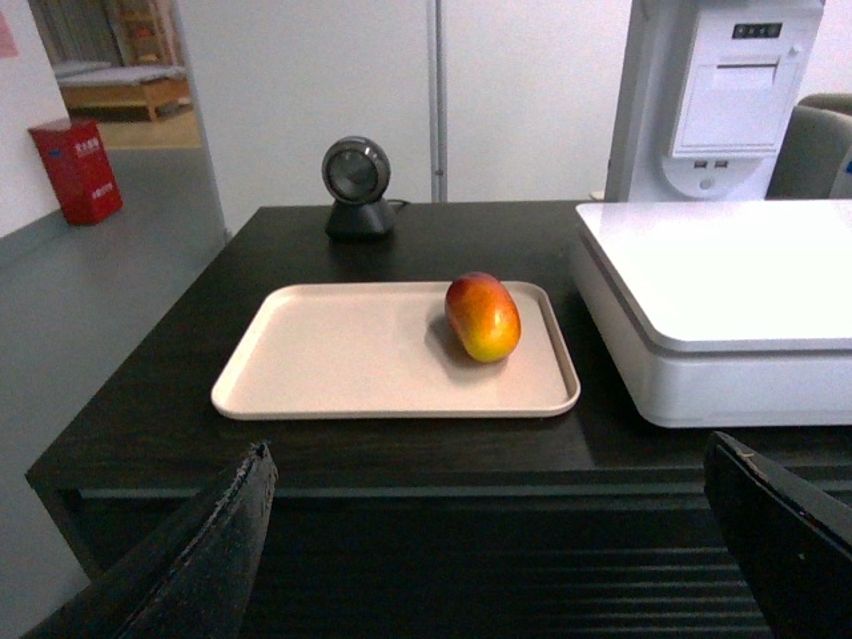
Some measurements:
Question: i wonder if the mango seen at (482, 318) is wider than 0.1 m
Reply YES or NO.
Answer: NO

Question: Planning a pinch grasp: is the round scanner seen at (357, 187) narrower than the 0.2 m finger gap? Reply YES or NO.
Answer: YES

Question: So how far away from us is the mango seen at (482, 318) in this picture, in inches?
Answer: It's 18.3 in away.

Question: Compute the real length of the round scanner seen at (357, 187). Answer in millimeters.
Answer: 136 mm or so.

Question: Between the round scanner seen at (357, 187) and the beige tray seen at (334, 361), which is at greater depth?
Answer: It's the round scanner.

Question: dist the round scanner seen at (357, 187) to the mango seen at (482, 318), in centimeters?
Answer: It's about 35.5 cm.

